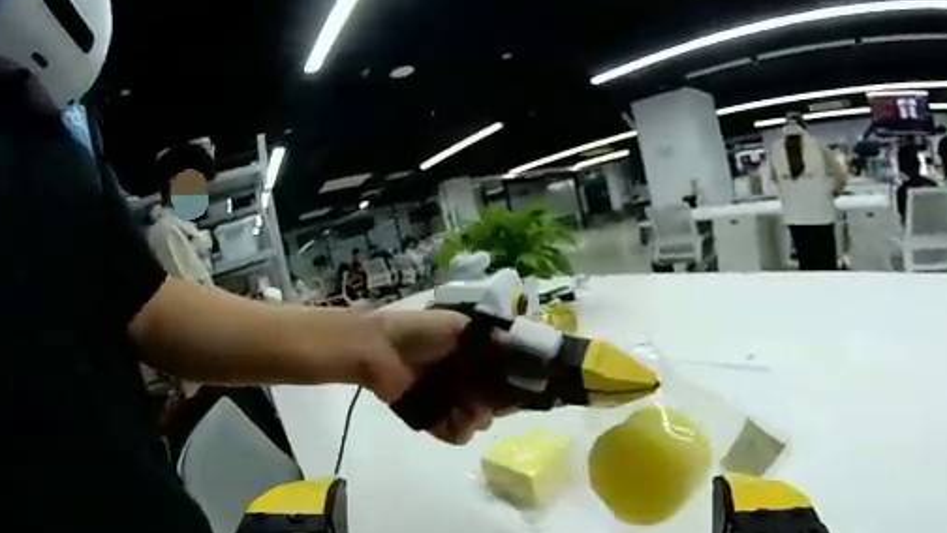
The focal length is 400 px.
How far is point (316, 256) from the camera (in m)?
5.162
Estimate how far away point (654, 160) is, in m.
5.206
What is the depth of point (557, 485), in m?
0.399
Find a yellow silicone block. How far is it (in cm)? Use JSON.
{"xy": [527, 466], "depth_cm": 38.8}
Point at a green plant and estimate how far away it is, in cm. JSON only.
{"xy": [527, 241], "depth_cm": 98.8}
